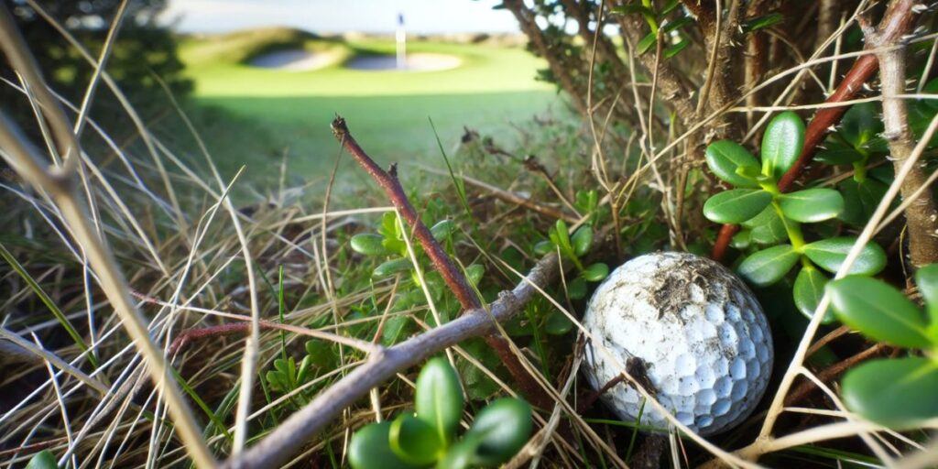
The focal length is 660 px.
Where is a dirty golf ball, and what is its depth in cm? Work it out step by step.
Location: (679, 341)
Endpoints: (596, 289), (762, 395)
Size in the image = sqrt((762 - 596)**2 + (395 - 289)**2) = 197 px
True size ~ 4.4 cm
Distance from the camera = focal length * true size / size in the image = 660 * 4.4 / 197 = 14.7 cm
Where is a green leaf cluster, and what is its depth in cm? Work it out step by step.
Location: (782, 215)
Endpoints: (726, 140), (833, 318)
Size in the image = sqrt((833 - 726)**2 + (318 - 140)**2) = 208 px
True size ~ 4.7 cm
Distance from the camera = focal length * true size / size in the image = 660 * 4.7 / 208 = 14.9 cm
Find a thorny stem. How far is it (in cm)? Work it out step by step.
Location: (439, 257)
Endpoints: (338, 116), (546, 406)
Size in the image = sqrt((546 - 338)**2 + (406 - 116)**2) = 357 px
True size ~ 7.9 cm
Distance from the camera = focal length * true size / size in the image = 660 * 7.9 / 357 = 14.6 cm
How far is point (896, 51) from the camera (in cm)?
13.2
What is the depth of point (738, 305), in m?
0.151
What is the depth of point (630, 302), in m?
0.154
